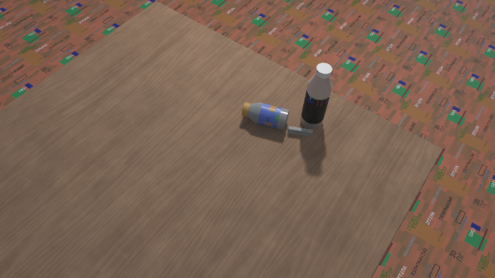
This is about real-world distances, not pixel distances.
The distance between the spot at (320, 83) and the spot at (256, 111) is 0.149 meters.
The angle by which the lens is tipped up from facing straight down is 37 deg.
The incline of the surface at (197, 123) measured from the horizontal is 0 deg.
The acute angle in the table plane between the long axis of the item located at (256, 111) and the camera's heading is 77 deg.
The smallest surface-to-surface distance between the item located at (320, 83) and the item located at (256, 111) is 0.028 meters.
